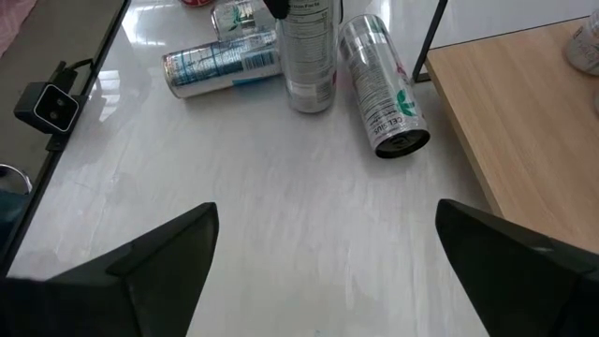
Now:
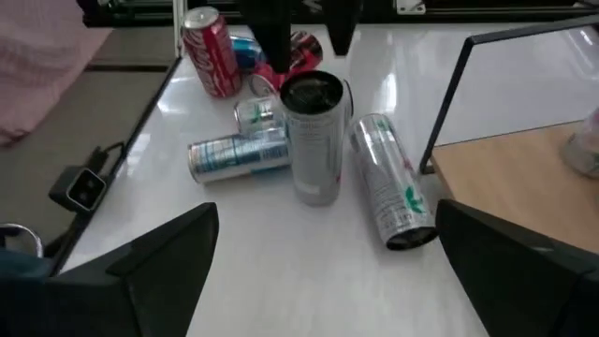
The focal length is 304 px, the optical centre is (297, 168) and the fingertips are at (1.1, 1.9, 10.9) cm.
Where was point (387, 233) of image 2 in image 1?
[376, 139]
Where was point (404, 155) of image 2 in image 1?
[397, 59]
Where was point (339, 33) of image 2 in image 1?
out of view
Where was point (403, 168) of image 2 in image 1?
[396, 71]
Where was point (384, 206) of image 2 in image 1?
[374, 111]
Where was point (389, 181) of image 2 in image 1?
[380, 85]
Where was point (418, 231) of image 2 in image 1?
[409, 136]
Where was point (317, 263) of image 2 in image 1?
[307, 174]
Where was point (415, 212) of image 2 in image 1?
[405, 115]
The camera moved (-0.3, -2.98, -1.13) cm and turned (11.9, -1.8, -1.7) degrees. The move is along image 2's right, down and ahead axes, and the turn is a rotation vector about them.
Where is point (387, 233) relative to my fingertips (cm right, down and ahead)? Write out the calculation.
In image 1: (376, 139)
Lens distortion: small
Without the rotation = (376, 139) rotated by (-11.9, 1.8, 1.7) degrees = (386, 205)
Parallax in y = 205 - 233 = -28 px
Pixels from centre = 205 - 168 = 37 px
Depth = (focal length × move down - pixels from centre × move ahead) / parallax = (304 × (-2.98) - 37 × (-1.13)) / (-28) = (-905.92 - (-41.81)) / (-28) = -864.11 / (-28) = 30.9 cm
Right of the camera = (x - centre x) × depth / focal length = (387 - 297) × 30.9 / 304 = 9.1 cm
Down from the camera = (y - centre y) × depth / focal length = (233 - 168) × 30.9 / 304 = 6.6 cm
Offset = (right, down, depth) - fingertips = (9.1, 6.6, 30.9) - (1.1, 1.9, 10.9) = (8.0, 4.7, 20.0) cm
If I closed now, would that point be between the fingertips? no
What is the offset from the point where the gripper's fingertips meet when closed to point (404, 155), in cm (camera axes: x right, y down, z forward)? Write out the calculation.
In image 1: (397, 59)
Lens distortion: small
Without the rotation = (397, 59) rotated by (-11.9, 1.8, 1.7) degrees = (405, 128)
Parallax in y = 128 - 155 = -27 px
Pixels from centre = 128 - 168 = -40 px
Depth = (focal length × move down - pixels from centre × move ahead) / parallax = (304 × (-2.98) - (-40) × (-1.13)) / (-27) = (-905.92 - 45.2) / (-27) = -951.12 / (-27) = 35.2 cm
Right of the camera = (x - centre x) × depth / focal length = (404 - 297) × 35.2 / 304 = 12.4 cm
Down from the camera = (y - centre y) × depth / focal length = (155 - 168) × 35.2 / 304 = -1.5 cm
Offset = (right, down, depth) - fingertips = (12.4, -1.5, 35.2) - (1.1, 1.9, 10.9) = (11.3, -3.4, 24.3) cm
If I closed now, would that point be between the fingertips? no
